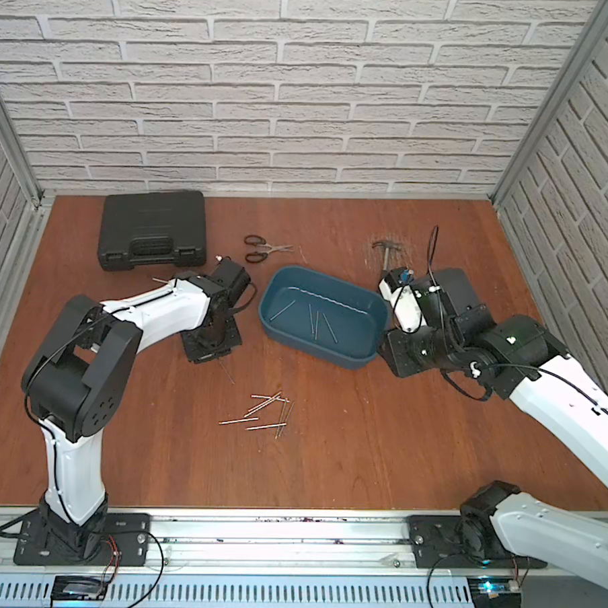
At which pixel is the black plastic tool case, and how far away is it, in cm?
(162, 226), 110.6 cm
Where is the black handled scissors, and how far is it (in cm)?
(256, 240), 114.1 cm
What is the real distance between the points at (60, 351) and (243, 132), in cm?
73.7
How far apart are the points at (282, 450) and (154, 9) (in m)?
0.833
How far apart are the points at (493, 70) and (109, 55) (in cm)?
78.7
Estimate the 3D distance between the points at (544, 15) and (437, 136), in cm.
30.5
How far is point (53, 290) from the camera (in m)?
1.051
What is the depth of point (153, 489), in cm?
81.3
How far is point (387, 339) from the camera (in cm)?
68.5
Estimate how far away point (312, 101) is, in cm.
106.6
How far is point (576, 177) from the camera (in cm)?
98.9
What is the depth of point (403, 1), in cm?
89.5
